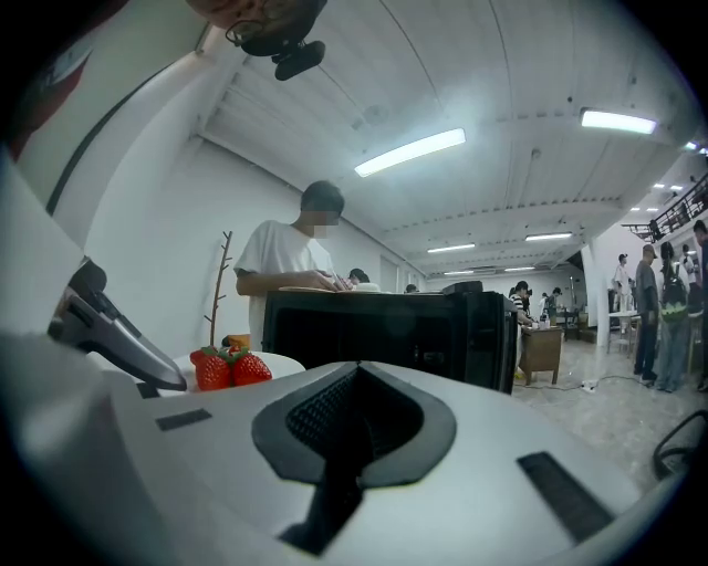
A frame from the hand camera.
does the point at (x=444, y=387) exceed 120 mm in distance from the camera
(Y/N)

N

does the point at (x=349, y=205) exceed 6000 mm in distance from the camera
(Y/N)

N

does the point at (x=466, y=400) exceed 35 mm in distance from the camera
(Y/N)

Y

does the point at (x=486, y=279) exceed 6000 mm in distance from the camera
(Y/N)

N

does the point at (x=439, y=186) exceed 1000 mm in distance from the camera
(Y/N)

Y

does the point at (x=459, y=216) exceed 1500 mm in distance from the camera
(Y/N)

Y

